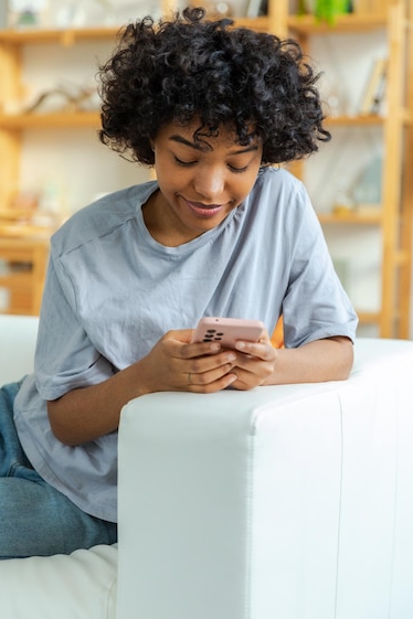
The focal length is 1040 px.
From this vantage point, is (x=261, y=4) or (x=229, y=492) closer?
(x=229, y=492)

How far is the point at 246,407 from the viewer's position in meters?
1.20

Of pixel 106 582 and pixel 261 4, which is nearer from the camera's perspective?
pixel 106 582

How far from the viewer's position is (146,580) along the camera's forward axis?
1.24 m

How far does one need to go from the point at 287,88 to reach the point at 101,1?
3363 millimetres

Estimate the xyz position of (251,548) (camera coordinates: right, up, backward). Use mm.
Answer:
(51, -271, -1176)

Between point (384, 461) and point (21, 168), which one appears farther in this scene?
point (21, 168)

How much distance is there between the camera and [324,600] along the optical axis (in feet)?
4.39

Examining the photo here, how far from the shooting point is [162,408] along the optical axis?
1.24 meters

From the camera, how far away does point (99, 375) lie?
1.47m

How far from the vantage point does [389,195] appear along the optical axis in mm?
3884

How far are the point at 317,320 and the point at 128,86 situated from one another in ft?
1.41

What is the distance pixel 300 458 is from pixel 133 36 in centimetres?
65

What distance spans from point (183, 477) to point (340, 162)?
314cm

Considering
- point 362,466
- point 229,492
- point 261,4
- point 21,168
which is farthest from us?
point 21,168

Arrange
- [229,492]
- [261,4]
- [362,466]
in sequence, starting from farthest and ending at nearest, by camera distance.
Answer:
1. [261,4]
2. [362,466]
3. [229,492]

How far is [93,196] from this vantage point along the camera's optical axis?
15.4 ft

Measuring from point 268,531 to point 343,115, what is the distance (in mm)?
3061

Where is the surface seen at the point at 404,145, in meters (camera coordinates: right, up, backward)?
(0.77, 0.64, -4.02)

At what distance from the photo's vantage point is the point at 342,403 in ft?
4.49

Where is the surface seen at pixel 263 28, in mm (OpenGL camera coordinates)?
(223, 1102, -4065)

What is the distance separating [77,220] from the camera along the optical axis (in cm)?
153

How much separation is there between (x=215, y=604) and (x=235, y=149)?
576 millimetres
